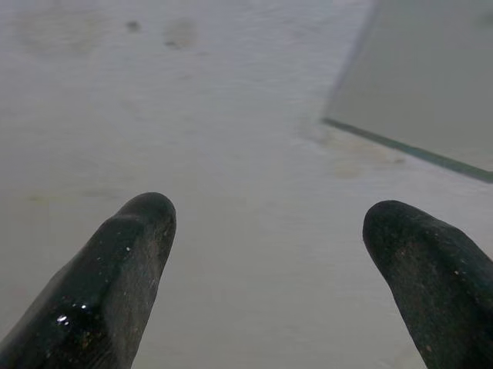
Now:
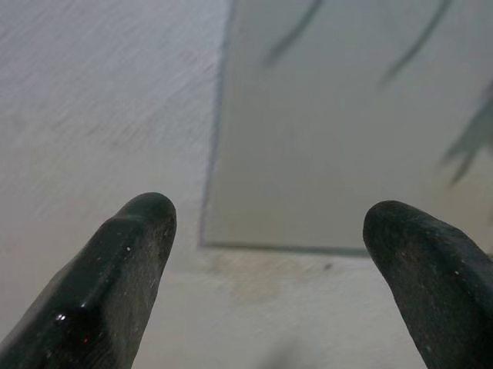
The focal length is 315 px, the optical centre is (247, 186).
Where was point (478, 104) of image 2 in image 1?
out of view
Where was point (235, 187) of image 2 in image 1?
[348, 94]
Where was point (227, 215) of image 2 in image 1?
[337, 113]
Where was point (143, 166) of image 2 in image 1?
[298, 66]
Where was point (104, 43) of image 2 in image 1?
out of view
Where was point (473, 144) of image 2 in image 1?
out of view
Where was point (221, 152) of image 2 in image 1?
[348, 68]
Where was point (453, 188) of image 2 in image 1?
out of view
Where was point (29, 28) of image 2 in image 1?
out of view
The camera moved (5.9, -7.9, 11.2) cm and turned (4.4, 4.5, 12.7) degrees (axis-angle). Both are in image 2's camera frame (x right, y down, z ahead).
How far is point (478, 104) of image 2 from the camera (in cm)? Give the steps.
Same point in image 1: out of view, so can't triangulate
Depth ≈ 18.0 cm
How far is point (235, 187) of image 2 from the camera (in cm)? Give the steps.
Same point in image 1: (348, 94)
Lens distortion: small
Corrected for the turn = (348, 94) rotated by (-4.4, -4.5, -12.7) degrees = (301, 105)
Shift in y = 105 − 187 = -82 px
Pixels from centre = 105 − 186 = -81 px
Depth = (focal length × move down − pixels from centre × move ahead) ÷ shift = (315 × (-7.9) − (-81) × 11.2) ÷ (-82) = (-2488.5 − (-907.2)) ÷ (-82) = -1581.3 ÷ (-82) = 19.3 cm
